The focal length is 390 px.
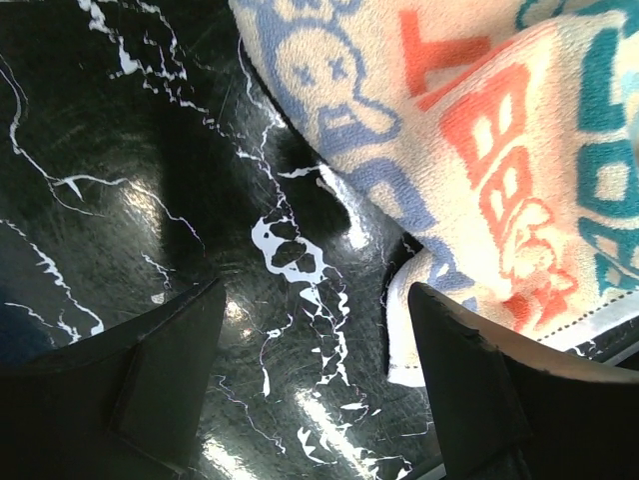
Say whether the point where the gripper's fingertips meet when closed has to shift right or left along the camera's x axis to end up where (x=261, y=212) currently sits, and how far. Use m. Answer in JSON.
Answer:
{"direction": "left", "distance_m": 0.025}

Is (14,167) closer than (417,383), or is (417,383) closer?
(14,167)

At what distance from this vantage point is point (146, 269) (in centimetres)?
17.0

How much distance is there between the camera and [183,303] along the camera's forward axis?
0.116m

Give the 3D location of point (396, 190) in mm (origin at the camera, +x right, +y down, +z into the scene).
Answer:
(29, -20, 149)

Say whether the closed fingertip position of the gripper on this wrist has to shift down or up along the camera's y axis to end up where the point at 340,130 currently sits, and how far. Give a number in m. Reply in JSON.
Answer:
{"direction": "up", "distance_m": 0.062}

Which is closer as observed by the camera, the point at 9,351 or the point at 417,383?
the point at 9,351

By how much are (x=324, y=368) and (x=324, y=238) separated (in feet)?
0.246

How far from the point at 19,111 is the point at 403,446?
263mm

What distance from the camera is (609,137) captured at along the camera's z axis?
148 millimetres

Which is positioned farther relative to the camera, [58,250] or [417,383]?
[417,383]

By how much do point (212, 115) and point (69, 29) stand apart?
54 mm

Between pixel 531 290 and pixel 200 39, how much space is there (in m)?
0.204

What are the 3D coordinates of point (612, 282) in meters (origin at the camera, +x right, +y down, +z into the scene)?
(0.164, 0.022, 0.217)

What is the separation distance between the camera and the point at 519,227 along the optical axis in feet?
0.656

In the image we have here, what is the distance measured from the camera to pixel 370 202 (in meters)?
0.184

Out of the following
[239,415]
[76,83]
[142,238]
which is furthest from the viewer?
[239,415]

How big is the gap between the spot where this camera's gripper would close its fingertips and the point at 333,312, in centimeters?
5.4

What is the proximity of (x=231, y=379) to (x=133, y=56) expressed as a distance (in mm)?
152

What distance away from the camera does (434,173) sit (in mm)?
148

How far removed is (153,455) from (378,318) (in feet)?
0.449

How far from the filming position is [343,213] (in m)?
0.182

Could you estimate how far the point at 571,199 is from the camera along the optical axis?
6.92 inches

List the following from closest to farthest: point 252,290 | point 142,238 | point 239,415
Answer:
point 142,238 → point 252,290 → point 239,415

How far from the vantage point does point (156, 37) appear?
0.141 meters

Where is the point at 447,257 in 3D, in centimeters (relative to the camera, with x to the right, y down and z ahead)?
(5.5, 0.6, 16.9)

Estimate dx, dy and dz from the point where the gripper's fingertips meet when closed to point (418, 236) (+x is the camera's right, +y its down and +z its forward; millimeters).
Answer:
(42, -22, 11)
